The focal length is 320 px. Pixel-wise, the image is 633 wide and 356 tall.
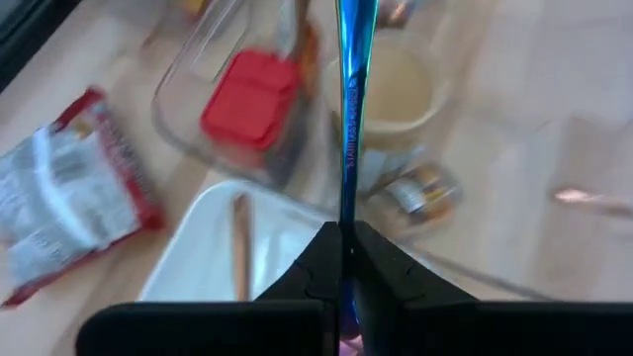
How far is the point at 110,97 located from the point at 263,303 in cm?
34.7

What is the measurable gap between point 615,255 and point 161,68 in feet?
1.415

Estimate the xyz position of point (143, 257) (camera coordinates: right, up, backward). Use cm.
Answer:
(-14.0, -6.1, -25.6)

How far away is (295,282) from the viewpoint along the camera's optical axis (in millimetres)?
65

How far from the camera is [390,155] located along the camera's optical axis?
18.7 centimetres

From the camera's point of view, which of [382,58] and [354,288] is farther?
[382,58]

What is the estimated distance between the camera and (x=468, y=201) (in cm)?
26.6

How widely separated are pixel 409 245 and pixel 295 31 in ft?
0.589

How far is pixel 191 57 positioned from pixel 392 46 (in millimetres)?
227

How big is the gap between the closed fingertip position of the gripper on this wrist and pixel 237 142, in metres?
0.112

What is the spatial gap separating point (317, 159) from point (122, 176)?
0.155 m

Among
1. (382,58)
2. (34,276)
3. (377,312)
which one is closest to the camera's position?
(377,312)

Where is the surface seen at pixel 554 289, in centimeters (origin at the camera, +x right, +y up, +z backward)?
(18.1, -8.3, -24.3)

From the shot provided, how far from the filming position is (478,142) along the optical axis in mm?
283

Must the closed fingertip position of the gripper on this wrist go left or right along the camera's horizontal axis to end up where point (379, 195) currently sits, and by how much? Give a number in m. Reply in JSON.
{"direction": "right", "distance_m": 0.035}

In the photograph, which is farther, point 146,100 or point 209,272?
point 146,100

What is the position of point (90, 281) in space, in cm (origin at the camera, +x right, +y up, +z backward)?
(-18.0, -7.9, -25.0)

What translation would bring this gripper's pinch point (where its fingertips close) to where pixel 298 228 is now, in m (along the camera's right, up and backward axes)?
(-0.027, -0.020, -0.151)

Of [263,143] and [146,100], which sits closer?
[263,143]

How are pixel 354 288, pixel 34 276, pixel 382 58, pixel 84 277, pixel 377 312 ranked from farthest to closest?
pixel 84 277 → pixel 34 276 → pixel 382 58 → pixel 354 288 → pixel 377 312

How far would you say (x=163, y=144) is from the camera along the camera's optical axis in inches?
11.37

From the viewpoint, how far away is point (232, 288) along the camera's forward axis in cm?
24.5

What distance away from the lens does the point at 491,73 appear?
0.306 metres

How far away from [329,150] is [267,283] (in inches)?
4.81

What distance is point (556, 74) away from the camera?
0.304 meters

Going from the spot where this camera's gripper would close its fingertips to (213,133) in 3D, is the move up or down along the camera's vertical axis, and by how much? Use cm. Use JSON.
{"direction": "up", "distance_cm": 4.8}

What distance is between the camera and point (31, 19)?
320 mm
